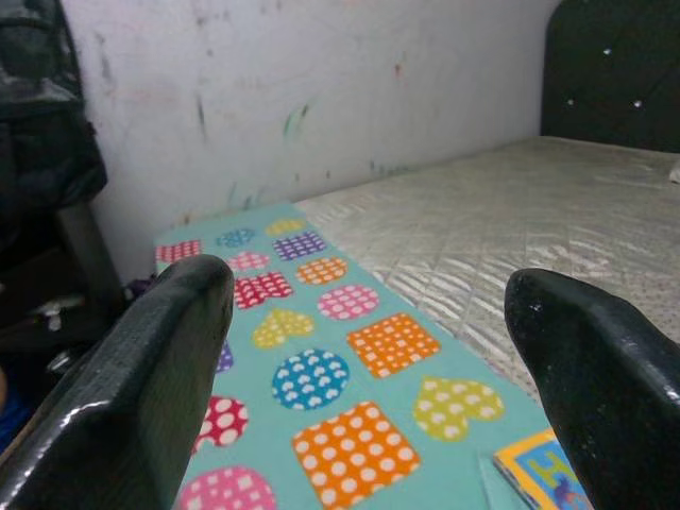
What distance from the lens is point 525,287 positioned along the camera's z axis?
0.300 feet

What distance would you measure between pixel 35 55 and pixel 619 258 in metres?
1.44

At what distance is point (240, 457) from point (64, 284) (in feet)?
2.21

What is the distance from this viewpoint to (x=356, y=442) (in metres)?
0.56

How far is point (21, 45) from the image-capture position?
1055 millimetres

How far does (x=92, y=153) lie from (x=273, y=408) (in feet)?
2.38

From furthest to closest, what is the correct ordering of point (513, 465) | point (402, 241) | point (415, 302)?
point (402, 241), point (415, 302), point (513, 465)

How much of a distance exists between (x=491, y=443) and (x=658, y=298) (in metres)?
0.45

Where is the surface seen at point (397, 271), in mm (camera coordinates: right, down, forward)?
(110, 38, 955)

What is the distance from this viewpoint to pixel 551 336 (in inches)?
3.24

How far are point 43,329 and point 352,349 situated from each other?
74.7 centimetres

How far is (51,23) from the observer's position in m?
1.07

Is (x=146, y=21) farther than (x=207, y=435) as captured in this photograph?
Yes

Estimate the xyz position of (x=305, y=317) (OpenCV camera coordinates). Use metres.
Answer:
(-0.082, 0.121, 0.834)

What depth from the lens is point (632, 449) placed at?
0.205 feet

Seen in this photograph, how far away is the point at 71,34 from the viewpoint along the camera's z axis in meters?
1.10

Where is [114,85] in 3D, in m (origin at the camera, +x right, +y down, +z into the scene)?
(-0.642, -0.463, 1.174)

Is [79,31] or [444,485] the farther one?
[79,31]

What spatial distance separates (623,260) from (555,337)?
3.113 ft

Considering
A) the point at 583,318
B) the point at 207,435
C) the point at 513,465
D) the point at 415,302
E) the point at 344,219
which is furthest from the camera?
the point at 344,219

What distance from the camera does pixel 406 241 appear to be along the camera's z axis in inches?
42.81

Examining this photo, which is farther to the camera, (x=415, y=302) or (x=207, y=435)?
(x=415, y=302)

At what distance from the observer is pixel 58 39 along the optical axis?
1.09 metres
